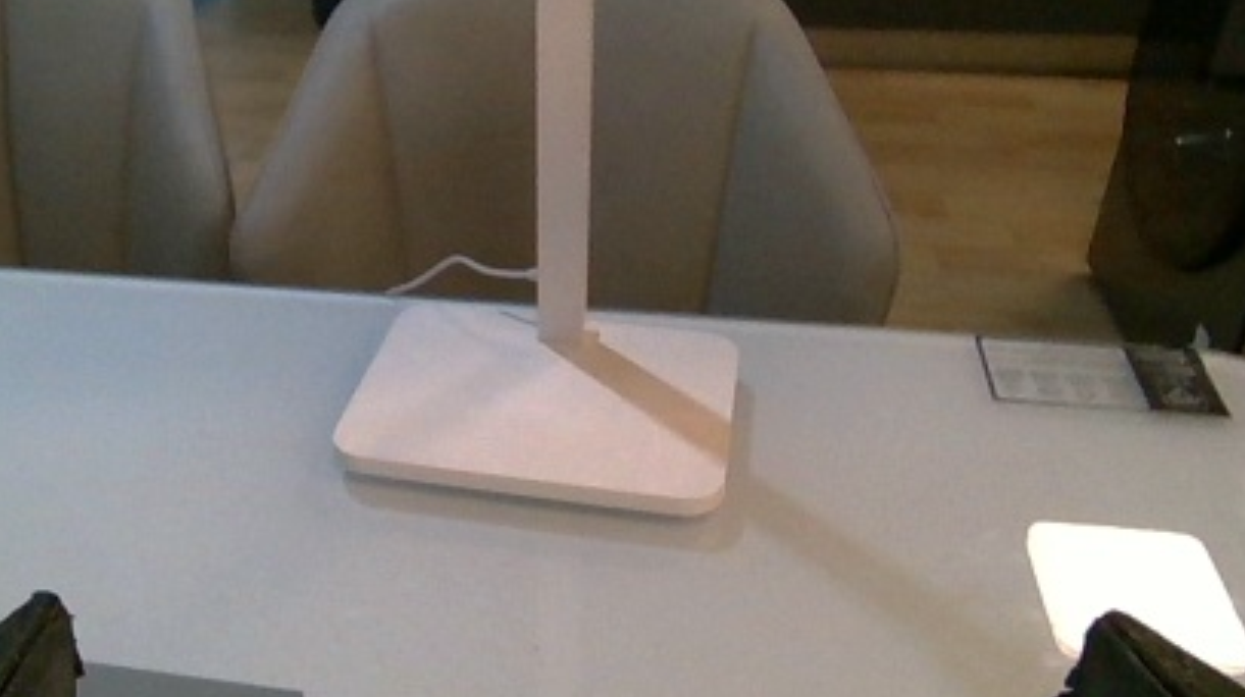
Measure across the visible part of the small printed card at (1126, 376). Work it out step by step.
Physical span ≈ 12.9 cm
Edges: (987, 368), (1210, 382)
Span in pixels = √((1210 - 987)² + (382 - 368)²) = 223 px
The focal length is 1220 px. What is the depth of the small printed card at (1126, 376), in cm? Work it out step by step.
Depth = focal length × physical span / span in pixels = 1220 × 12.9 / 223 = 70.6 cm
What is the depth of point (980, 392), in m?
0.732
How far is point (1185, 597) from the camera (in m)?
0.590
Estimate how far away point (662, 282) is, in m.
0.947
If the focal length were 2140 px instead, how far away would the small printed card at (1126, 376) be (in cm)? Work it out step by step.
Depth = focal length × physical span / span in pixels = 2140 × 12.9 / 223 = 123.8 cm
